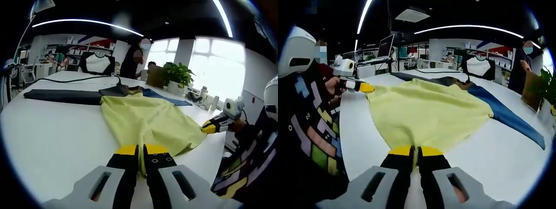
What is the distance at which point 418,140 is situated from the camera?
0.127 metres

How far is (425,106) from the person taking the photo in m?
0.206

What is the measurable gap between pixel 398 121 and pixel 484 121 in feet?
0.632

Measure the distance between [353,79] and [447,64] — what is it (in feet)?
12.334

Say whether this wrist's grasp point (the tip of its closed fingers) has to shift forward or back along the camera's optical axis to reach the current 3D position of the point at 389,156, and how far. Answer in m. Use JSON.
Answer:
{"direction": "back", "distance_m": 0.052}

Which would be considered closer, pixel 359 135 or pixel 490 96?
pixel 359 135

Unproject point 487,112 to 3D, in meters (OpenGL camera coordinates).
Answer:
(0.186, -0.023, -0.187)

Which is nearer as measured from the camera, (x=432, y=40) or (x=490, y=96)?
(x=490, y=96)

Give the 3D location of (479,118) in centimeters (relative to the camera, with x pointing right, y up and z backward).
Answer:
(14.8, -3.4, -17.5)

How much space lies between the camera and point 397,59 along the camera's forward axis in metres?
1.787

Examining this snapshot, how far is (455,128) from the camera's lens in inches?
5.86

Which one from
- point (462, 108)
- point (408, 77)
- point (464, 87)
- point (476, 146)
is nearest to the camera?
point (476, 146)

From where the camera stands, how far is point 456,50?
3.151 metres

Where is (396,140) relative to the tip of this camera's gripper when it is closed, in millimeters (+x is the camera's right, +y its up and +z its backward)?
(-42, 0, -2)

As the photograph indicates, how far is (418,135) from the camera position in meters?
0.134

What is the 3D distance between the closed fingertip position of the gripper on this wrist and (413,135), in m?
0.018

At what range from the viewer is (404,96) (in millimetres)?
258

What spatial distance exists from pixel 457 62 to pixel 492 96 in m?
3.872

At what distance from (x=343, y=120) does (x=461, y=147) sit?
0.245 m

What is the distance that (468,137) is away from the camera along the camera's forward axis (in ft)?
0.438

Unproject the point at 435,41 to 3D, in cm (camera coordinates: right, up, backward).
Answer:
(135.9, 435.5, -529.3)

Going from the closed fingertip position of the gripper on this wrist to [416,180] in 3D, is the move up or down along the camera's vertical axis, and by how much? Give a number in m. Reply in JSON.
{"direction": "down", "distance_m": 0.034}

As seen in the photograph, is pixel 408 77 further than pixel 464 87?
Yes

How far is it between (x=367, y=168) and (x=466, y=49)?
18.639 ft

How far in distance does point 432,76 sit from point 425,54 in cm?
674.9

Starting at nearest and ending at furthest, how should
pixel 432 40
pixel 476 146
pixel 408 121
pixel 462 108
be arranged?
pixel 476 146
pixel 408 121
pixel 462 108
pixel 432 40

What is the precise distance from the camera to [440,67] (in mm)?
3275
